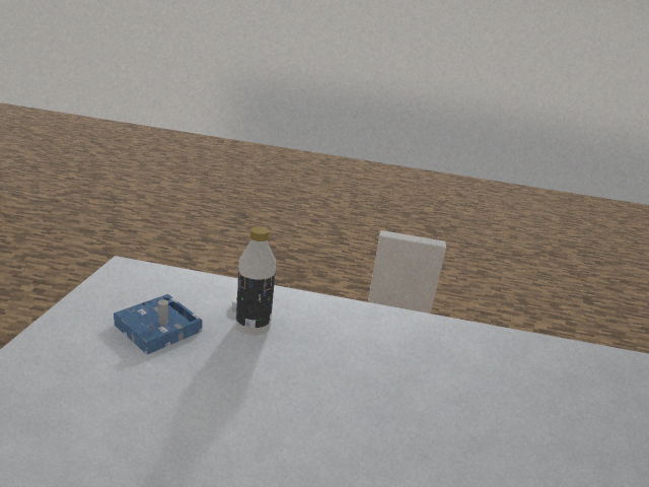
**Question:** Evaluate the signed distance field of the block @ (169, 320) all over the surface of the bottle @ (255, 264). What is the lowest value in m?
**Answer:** roughly 0.059 metres

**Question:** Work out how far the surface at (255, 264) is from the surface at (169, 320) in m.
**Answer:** roughly 0.174 metres

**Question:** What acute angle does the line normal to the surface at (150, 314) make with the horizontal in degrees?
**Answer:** roughly 90 degrees

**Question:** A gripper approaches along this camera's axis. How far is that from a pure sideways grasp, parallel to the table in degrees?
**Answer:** roughly 25 degrees

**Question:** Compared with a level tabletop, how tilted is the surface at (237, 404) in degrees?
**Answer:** roughly 0 degrees

